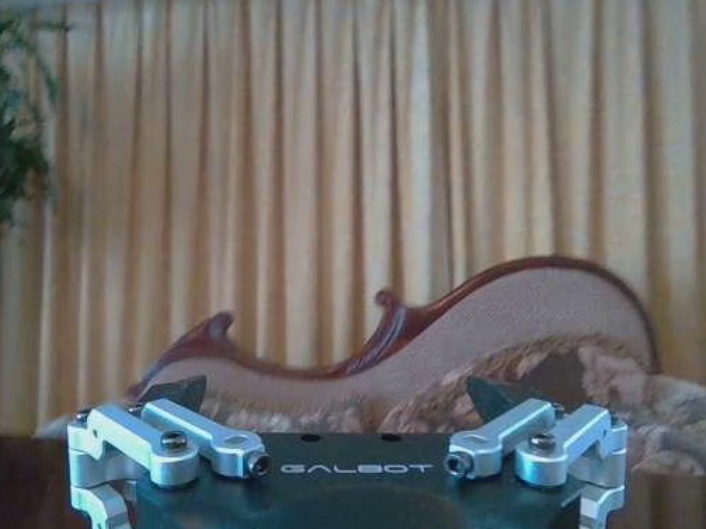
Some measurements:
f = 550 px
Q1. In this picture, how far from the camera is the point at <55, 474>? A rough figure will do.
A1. 0.5 m

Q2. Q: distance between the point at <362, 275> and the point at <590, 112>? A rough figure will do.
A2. 1.1 m

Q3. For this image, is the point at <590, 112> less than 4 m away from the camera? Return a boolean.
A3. true

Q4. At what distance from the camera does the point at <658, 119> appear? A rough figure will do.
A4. 2.3 m

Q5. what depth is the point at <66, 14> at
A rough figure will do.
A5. 2.5 m

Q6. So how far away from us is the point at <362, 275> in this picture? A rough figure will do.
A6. 2.3 m

